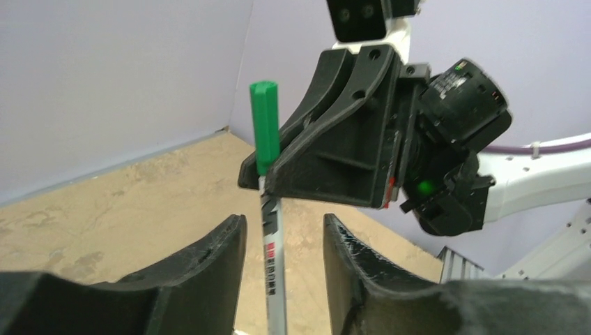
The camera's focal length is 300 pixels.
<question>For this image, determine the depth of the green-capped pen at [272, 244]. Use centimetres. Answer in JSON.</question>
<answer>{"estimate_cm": 14.1}</answer>
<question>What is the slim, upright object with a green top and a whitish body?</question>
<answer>It looks like a marker or pen with a green cap.</answer>
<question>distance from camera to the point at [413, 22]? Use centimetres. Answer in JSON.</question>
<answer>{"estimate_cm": 62.8}</answer>
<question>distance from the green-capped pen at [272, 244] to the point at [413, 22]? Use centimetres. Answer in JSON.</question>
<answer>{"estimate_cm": 64.9}</answer>
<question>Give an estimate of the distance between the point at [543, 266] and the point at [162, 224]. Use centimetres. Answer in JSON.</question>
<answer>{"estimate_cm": 60.6}</answer>
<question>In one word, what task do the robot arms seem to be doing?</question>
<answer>Handover</answer>
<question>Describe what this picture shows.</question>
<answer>A black robot gripper on a white arm holds an upright, green-topped marker above a tan surface, while the dark fingers of the camera's own gripper sit at the bottom edge.</answer>
